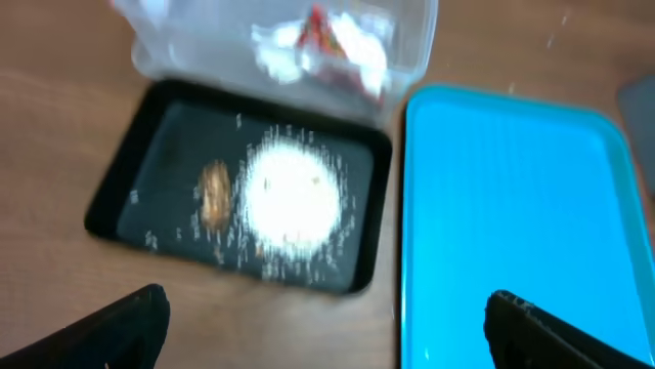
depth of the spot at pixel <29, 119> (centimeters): 36
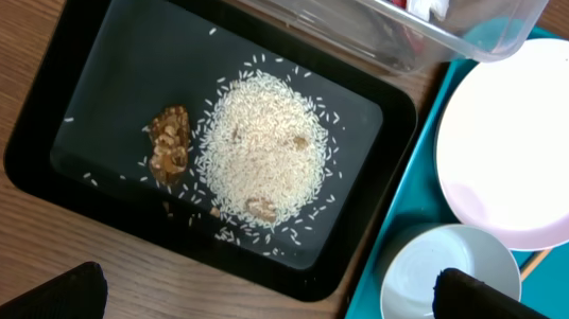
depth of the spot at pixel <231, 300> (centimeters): 31
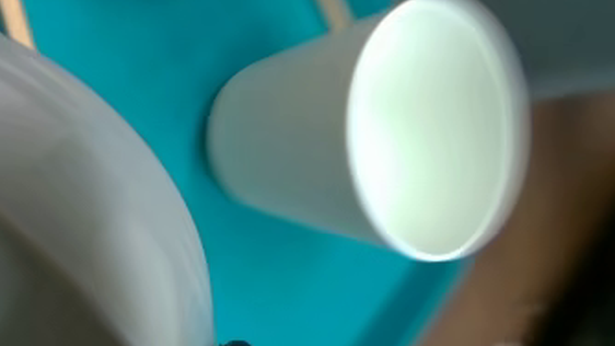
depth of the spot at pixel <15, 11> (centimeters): 17
